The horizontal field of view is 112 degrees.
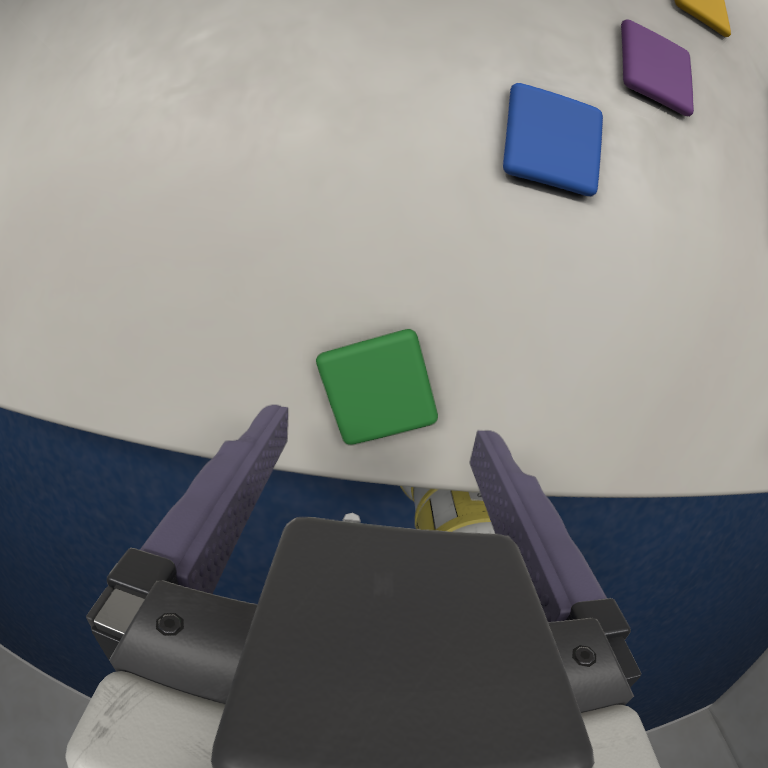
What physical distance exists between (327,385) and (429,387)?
5.3cm

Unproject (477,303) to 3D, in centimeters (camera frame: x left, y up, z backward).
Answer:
(-4.9, 4.2, -19.9)

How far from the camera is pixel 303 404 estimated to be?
21.7cm

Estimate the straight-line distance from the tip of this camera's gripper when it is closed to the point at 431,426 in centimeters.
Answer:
6.1

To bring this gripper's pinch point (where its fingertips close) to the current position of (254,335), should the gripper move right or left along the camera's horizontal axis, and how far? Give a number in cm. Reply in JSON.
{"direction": "left", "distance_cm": 6.9}

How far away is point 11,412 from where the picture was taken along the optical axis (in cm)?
105.1

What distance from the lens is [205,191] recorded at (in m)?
0.18

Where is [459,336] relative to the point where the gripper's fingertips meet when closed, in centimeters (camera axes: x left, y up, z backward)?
(-4.1, 4.8, -3.7)

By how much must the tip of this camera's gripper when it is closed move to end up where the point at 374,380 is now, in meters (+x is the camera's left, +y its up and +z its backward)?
(0.004, 0.024, -0.035)

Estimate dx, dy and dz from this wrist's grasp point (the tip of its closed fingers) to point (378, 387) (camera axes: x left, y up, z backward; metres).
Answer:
(0.002, 0.021, -0.036)

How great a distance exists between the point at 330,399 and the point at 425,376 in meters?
0.05

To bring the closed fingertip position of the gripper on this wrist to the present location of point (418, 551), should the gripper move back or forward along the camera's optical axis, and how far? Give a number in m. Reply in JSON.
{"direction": "back", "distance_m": 0.123}

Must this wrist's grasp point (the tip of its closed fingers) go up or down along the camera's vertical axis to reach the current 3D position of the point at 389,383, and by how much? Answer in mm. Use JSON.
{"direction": "up", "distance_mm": 23}

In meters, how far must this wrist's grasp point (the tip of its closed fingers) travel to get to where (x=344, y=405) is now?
0.04

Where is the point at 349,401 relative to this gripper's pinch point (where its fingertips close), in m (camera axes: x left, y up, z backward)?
(0.017, 0.013, -0.039)

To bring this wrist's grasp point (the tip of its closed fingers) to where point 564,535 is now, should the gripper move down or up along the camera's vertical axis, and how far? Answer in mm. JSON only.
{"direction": "down", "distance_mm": 20}

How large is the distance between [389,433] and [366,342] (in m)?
0.05

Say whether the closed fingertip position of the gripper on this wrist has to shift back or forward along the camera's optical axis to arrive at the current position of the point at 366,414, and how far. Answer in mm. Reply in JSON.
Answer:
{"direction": "forward", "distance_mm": 41}

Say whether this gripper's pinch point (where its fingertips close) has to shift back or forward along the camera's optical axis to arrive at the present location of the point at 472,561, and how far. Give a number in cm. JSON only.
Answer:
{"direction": "back", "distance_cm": 12.4}

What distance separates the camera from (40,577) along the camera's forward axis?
1.36m
